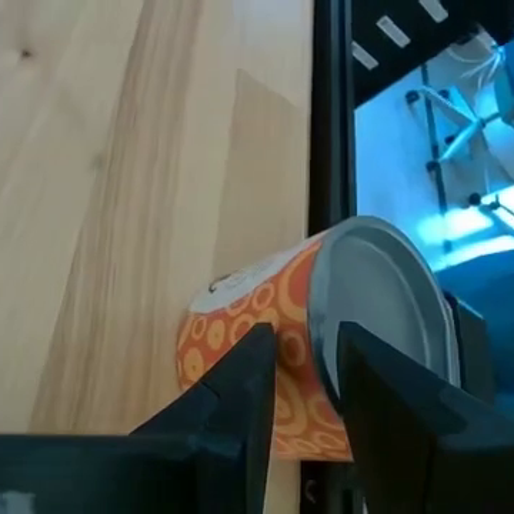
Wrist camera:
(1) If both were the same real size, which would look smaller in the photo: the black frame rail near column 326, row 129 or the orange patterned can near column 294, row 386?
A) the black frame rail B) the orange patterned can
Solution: A) the black frame rail
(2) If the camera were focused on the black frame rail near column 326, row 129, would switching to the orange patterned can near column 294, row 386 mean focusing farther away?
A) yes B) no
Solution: B) no
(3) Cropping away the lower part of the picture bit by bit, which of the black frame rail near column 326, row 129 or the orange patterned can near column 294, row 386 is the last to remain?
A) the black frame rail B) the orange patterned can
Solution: A) the black frame rail
